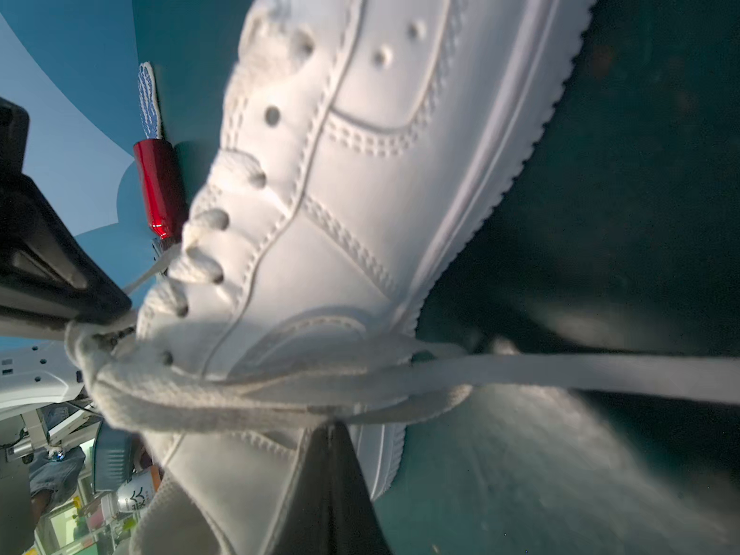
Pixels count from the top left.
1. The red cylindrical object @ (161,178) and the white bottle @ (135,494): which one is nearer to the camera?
red cylindrical object
